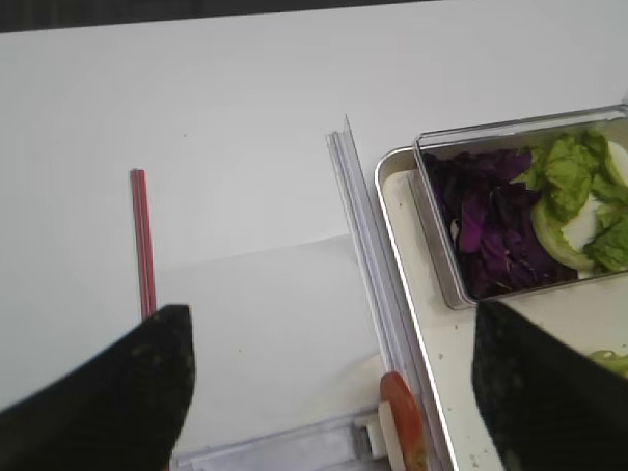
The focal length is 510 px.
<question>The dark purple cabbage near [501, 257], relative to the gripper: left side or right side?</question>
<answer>Right</answer>
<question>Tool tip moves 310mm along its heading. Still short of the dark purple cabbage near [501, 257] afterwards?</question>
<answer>No</answer>
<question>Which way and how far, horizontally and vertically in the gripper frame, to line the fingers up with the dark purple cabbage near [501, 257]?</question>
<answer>0.129m right and 0.095m down</answer>
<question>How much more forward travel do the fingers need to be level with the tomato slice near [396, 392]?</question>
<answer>Approx. 0.149m</answer>
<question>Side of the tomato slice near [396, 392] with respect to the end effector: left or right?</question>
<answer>Right</answer>
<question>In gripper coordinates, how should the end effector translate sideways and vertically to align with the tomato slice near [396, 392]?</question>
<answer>0.040m right and 0.142m down</answer>
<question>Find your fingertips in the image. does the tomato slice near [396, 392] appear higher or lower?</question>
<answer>Lower</answer>
